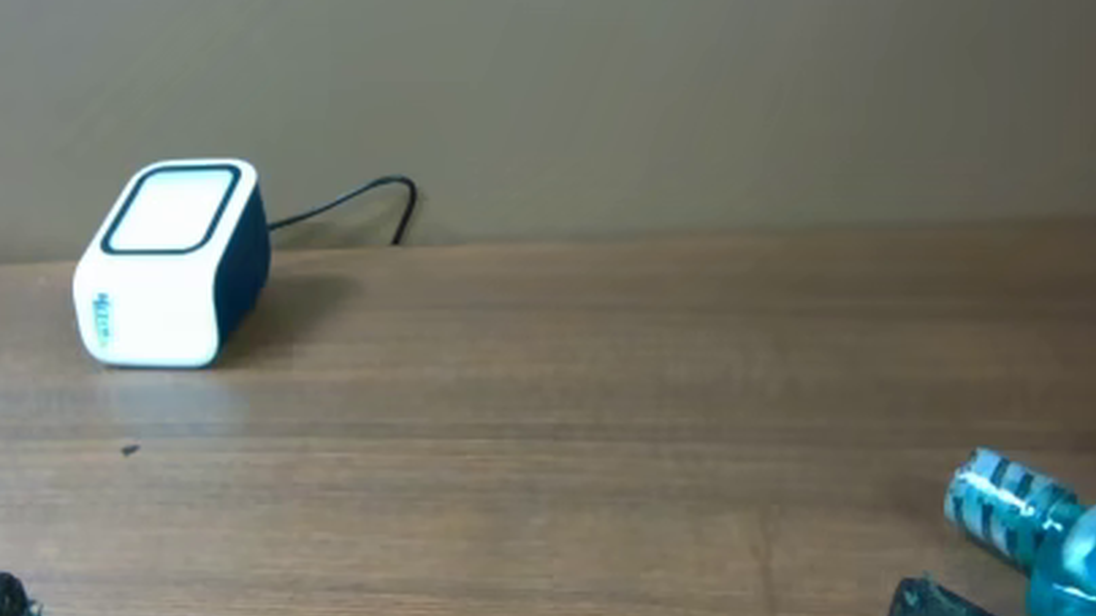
Operator: Width of the white barcode scanner located at column 174, row 261 greater than 200 millimeters? Return a boolean.
Robot: false
Operator: What is the distance between the camera and the white barcode scanner located at column 174, row 261? Use a full sentence.
Robot: The white barcode scanner located at column 174, row 261 lies at roughly 493 millimeters from the camera.
